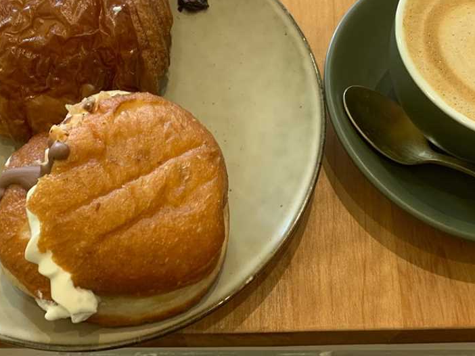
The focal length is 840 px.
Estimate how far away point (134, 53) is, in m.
0.388
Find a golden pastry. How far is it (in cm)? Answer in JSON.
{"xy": [116, 212], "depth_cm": 33.7}
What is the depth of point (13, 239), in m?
0.343
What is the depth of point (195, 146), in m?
0.361
